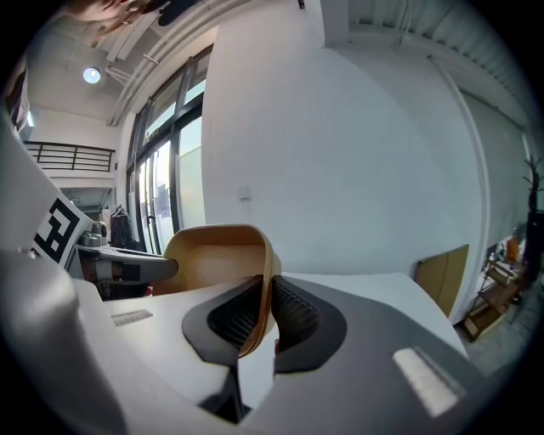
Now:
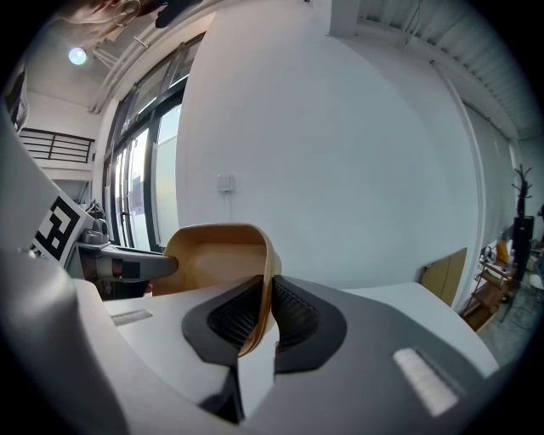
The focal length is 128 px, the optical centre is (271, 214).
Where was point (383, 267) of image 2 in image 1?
[377, 261]
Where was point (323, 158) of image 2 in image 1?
[320, 170]
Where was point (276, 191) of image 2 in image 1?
[284, 198]
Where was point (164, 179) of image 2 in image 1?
[188, 187]
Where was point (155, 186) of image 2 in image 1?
[180, 193]
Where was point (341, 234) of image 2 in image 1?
[337, 232]
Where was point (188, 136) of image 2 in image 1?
[210, 153]
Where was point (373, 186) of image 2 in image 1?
[364, 191]
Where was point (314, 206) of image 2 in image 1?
[314, 209]
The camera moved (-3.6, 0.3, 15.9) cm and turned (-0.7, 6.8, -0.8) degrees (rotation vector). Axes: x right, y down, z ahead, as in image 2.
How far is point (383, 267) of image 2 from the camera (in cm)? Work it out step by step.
Match in image 1: (377, 261)
Lens distortion: too large to triangulate
Depth ≈ 48.6 cm
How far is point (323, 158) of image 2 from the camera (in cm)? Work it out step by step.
Match in image 1: (320, 170)
Lens distortion: small
Without the rotation = (320, 170) rotated by (0.7, -6.8, 0.8) degrees = (304, 170)
Disparity in x = 304 - 323 = -19 px
Pixels from centre = 304 - 271 = 33 px
Depth = (focal length · move right - pixels from centre · move ahead) / disparity = (128 · (-3.6) - 33 · 15.9) / (-19) = (-460.8 - 524.7) / (-19) = -985.5 / (-19) = 51.9 cm
